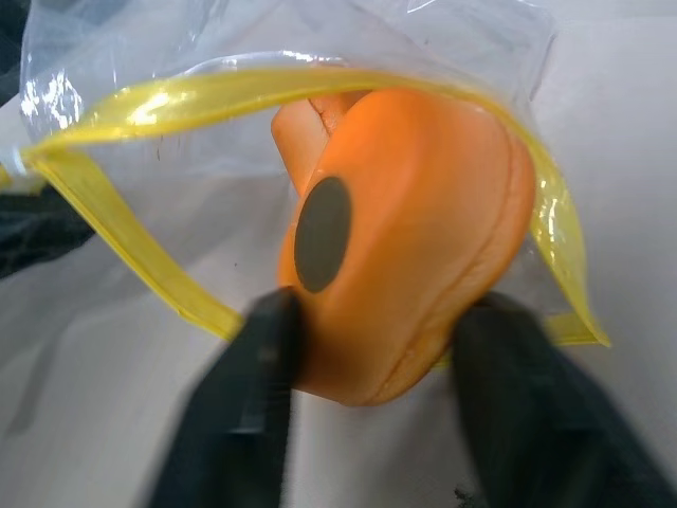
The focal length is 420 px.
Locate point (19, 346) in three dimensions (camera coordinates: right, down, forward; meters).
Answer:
(-0.146, 0.043, 0.191)

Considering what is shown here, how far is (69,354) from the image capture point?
174 millimetres

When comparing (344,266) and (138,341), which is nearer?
(344,266)

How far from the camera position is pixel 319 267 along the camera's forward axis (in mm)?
85

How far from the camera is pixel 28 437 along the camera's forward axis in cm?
15.6

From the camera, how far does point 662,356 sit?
0.085 m

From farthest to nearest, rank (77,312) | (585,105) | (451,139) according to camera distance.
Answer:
(77,312) → (585,105) → (451,139)

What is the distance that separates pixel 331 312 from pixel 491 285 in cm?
2.9

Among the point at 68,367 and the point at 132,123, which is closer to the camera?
the point at 132,123

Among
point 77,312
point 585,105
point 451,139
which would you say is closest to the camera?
point 451,139

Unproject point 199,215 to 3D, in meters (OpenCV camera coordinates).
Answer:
(-0.061, -0.018, 0.192)

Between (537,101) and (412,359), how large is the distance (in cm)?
11.7

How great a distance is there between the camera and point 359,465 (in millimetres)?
91

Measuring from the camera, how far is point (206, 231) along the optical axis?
183 mm

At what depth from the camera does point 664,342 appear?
8.6 centimetres

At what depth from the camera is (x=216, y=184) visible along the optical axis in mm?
199

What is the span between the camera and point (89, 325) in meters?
0.178

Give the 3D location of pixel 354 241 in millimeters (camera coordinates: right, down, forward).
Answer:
(4, -2, 75)

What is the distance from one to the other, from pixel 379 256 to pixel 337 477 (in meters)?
0.053

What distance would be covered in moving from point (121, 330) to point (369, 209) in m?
0.138

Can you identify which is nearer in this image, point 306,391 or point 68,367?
point 306,391

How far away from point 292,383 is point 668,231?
0.095 meters
